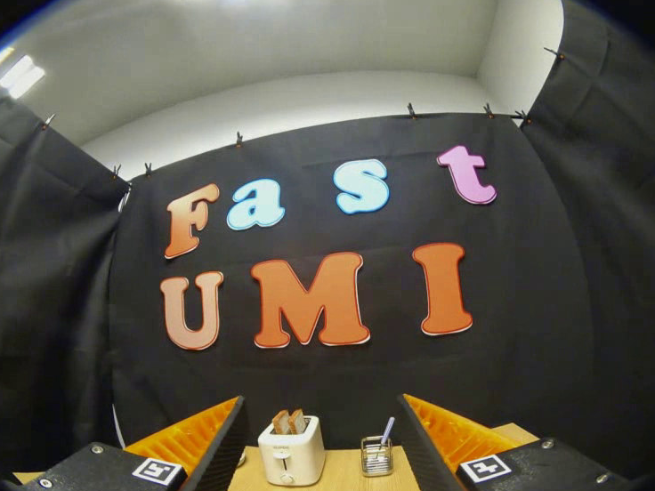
Give me the depth of the white toaster near (x=291, y=452). Give it in cm. Just the number. -> 43.5
Camera distance of the spot at pixel (x=439, y=324) in cm? Just the number. -> 71.2
So how far away from us is the spot at pixel (x=443, y=184) in this picture in cm? Just the number. -> 89.5
The spot at pixel (x=287, y=470) to the white toaster near (x=291, y=452), how far in cm? Just the number. -> 5.1
Compute the norm of the vector from the spot at pixel (x=448, y=213) to the spot at pixel (x=396, y=82). Give it in cm. Just the number. -> 180.6
How far does the camera sit from the spot at pixel (x=109, y=228) in cm? Just the number. -> 114.2
